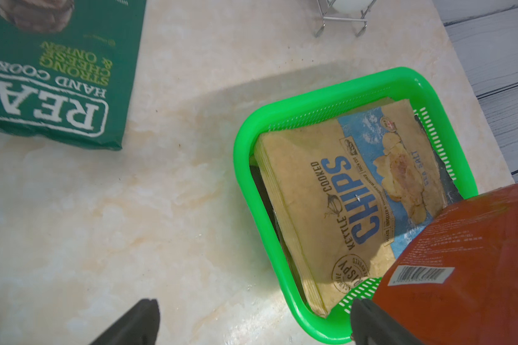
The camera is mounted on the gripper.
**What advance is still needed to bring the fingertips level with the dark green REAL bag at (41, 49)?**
22.9 centimeters

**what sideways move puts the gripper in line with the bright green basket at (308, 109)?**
Right: 7.8 centimeters

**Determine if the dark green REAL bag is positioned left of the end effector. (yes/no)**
Yes

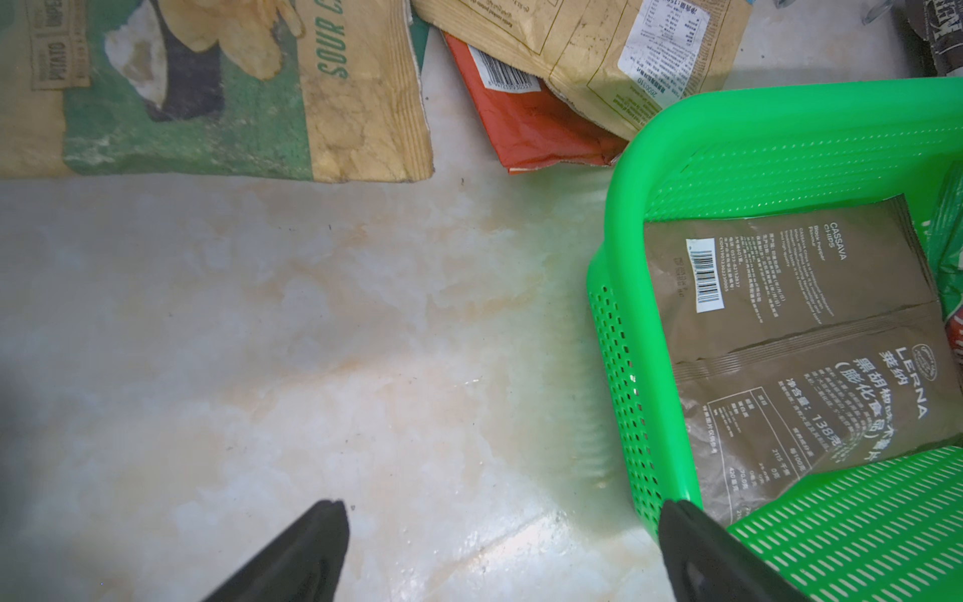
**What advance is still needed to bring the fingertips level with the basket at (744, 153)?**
13.0 centimeters

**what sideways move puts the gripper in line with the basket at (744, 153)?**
Right: 13.1 centimeters

